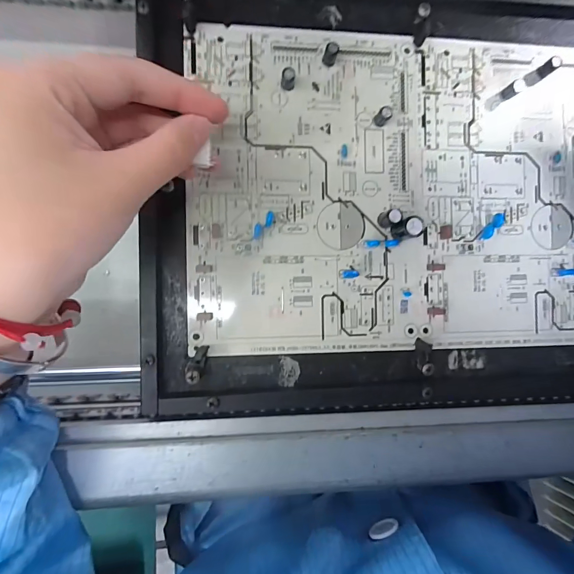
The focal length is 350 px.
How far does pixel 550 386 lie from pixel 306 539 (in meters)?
0.190

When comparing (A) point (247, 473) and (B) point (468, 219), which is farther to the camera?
(B) point (468, 219)

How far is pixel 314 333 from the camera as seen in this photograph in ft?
0.712

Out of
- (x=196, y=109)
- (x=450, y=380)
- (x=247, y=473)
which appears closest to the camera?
(x=196, y=109)

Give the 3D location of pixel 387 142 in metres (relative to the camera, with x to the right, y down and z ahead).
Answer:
(0.063, -0.091, 0.223)

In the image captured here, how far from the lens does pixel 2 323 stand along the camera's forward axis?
12.0cm

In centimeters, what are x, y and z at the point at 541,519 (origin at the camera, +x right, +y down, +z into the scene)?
(53.4, 48.7, 73.9)

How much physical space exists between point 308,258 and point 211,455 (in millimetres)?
127

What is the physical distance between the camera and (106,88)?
13.0cm

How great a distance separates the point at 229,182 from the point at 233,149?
0.021m

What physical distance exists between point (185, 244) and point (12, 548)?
15.8 cm

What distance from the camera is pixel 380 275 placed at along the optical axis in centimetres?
22.2

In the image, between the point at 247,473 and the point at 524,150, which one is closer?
the point at 247,473

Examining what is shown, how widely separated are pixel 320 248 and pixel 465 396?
0.137m

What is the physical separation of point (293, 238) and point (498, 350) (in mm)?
152

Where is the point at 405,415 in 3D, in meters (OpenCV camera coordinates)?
(0.075, 0.082, 0.224)

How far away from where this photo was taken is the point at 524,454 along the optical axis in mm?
222

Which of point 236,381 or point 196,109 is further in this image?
point 236,381

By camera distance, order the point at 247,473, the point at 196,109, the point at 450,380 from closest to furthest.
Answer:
the point at 196,109 < the point at 247,473 < the point at 450,380

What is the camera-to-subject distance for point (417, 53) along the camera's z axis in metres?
0.225

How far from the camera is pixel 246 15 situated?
21.4 cm

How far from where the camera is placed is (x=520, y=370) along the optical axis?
23.3 cm

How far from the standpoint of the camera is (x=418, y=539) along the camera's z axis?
19.4cm
